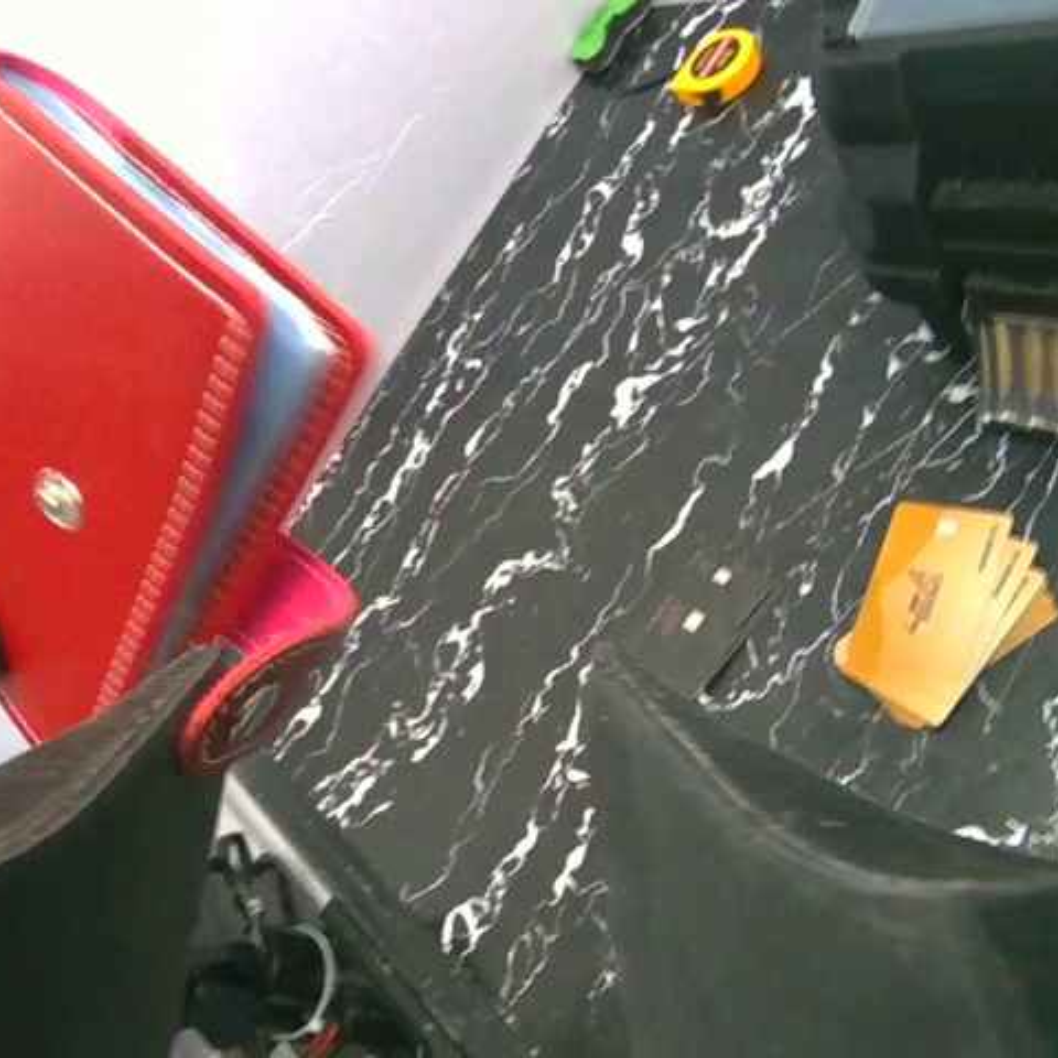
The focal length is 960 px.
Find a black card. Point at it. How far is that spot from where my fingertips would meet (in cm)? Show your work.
Where the fingertips would meet: pixel (403, 661), depth ≈ 14.9 cm
Black card: pixel (697, 616), depth ≈ 54.4 cm
Ahead = object depth - fingertip depth = 54.4 - 14.9 = 39.5 cm
Right of the fingertips ≈ 16.2 cm
Down from the fingertips ≈ 2.5 cm
Total distance = √(ahead² + right² + down²) = √(39.5² + 16.2² + 2.5²) = 42.8 cm
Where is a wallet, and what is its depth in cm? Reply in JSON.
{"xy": [137, 369], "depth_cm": 12.8}
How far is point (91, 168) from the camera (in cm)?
12.6
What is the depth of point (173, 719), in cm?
11.1
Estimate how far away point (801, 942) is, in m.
0.063
